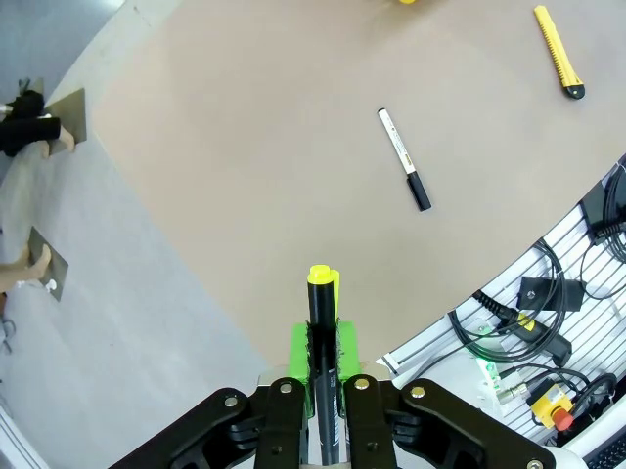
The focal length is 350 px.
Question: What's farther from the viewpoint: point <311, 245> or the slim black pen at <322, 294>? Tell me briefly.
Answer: Point <311, 245>, I'd say.

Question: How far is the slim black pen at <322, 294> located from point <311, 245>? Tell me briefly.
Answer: About 32.4 centimetres.

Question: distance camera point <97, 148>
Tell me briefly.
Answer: Somewhere near 146.3 centimetres.

